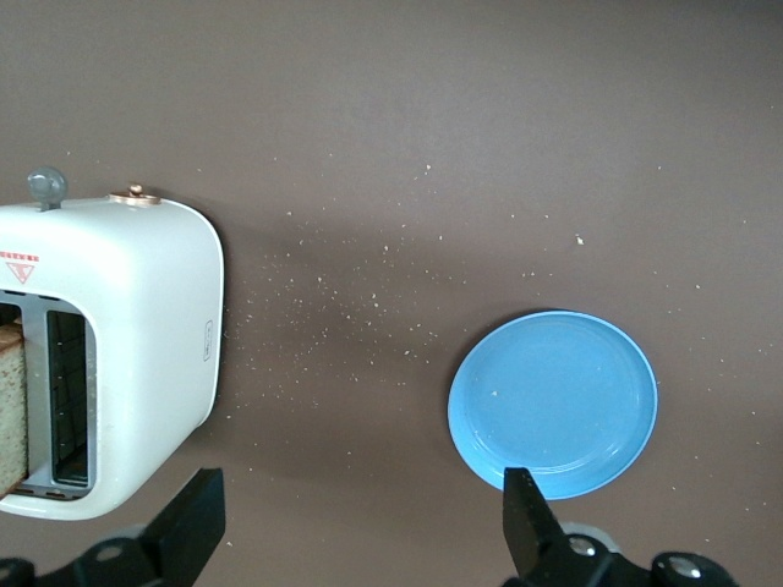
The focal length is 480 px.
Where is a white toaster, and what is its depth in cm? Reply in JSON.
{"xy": [113, 278], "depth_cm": 29.3}
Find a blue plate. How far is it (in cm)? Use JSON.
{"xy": [553, 396], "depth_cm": 46.7}
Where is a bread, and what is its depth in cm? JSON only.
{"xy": [12, 341], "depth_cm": 29.9}
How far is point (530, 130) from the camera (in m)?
0.414
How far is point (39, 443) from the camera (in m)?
0.323
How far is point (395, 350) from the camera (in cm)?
46.8
